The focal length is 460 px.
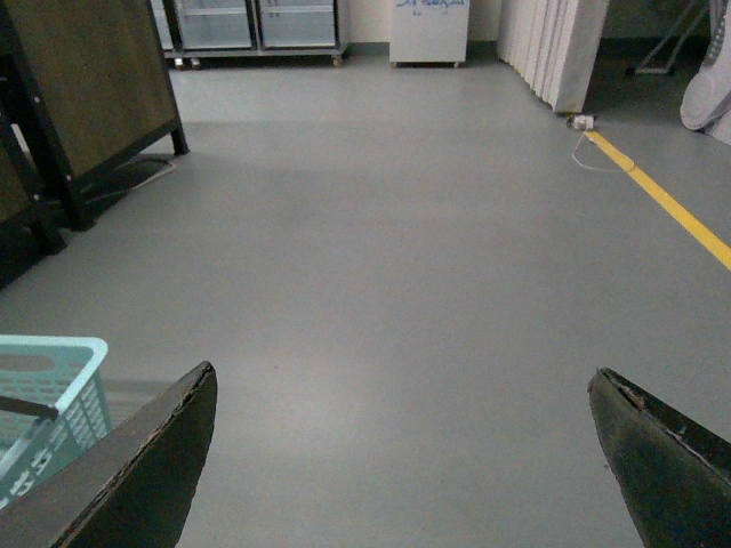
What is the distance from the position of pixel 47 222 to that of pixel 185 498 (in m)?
1.42

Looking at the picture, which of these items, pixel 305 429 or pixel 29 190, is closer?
pixel 305 429

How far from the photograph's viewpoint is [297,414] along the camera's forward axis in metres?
0.78

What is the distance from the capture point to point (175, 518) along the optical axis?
0.268 feet

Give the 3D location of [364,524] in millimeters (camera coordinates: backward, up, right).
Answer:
(-622, -337, -1)

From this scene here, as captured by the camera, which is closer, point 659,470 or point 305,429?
point 659,470

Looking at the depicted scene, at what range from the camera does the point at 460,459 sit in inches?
27.54

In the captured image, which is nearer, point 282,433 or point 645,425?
point 645,425

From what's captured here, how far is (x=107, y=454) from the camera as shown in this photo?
2.76 inches

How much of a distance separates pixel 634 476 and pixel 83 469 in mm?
95

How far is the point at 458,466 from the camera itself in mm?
690

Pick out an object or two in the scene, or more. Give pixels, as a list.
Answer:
- basket (69, 348)

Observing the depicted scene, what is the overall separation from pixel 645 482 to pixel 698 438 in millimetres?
14

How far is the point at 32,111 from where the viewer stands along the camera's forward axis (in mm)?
1141

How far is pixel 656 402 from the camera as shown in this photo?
0.08 m

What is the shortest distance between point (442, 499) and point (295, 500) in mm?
212

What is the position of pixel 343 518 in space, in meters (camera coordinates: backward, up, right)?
(-0.630, -0.334, -0.032)

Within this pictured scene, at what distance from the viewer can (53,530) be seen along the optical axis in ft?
0.19
